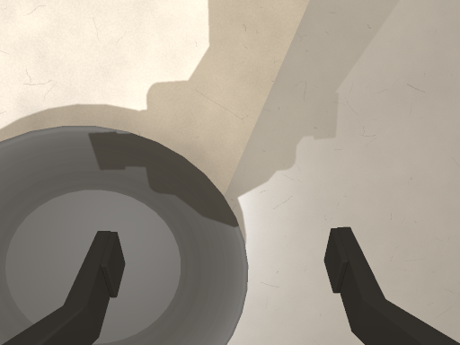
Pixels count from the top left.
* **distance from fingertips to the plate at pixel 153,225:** 96 mm
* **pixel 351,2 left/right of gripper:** right
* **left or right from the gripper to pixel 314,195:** right
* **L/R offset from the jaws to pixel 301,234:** right 50 mm
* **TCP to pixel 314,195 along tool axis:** 89 mm
